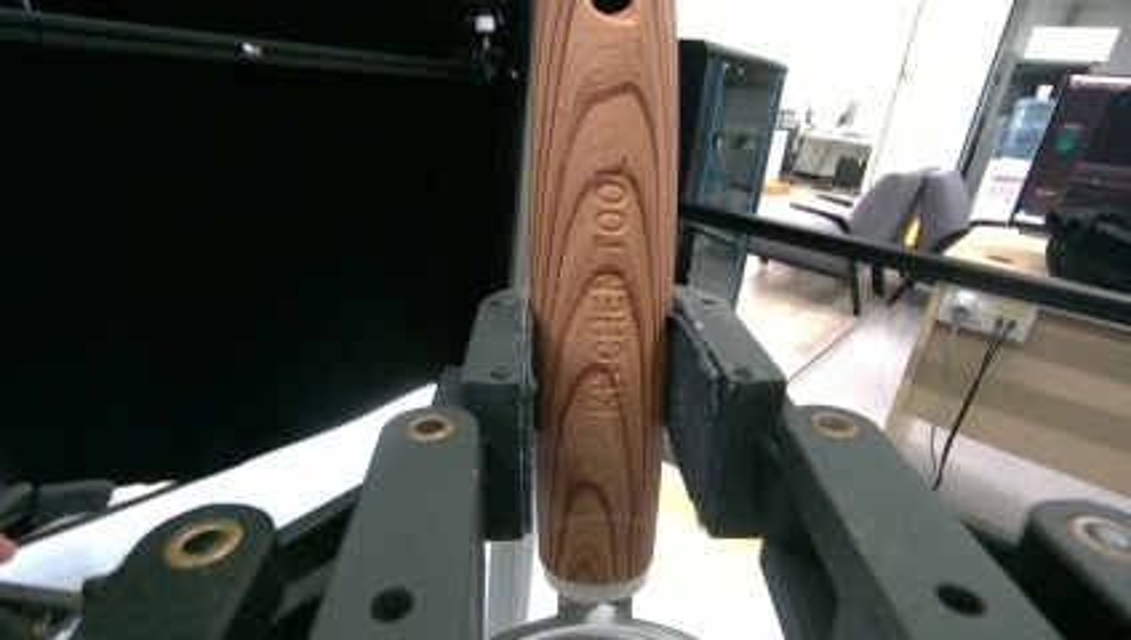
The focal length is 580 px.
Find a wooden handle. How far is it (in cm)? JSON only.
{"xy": [606, 89], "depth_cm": 8.7}
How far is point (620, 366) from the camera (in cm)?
9.5
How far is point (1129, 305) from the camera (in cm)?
85.0
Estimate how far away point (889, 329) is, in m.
2.88
